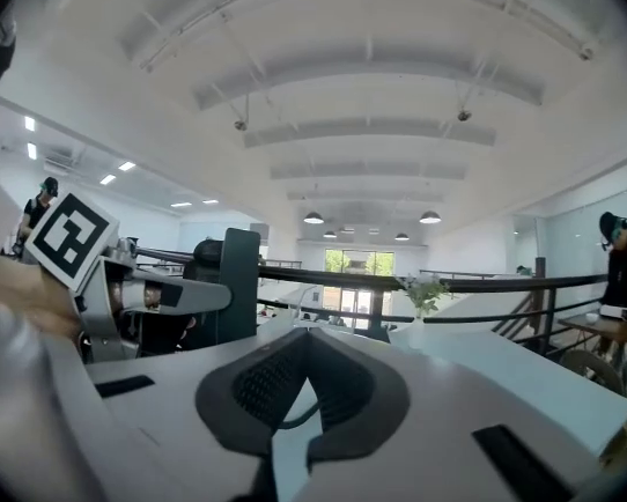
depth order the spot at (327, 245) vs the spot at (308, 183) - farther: The spot at (327, 245).
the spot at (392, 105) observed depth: 7.5 feet.
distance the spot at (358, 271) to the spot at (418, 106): 19.0 feet.
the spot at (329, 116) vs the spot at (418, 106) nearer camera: The spot at (418, 106).
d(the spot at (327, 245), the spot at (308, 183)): 9.6 feet.
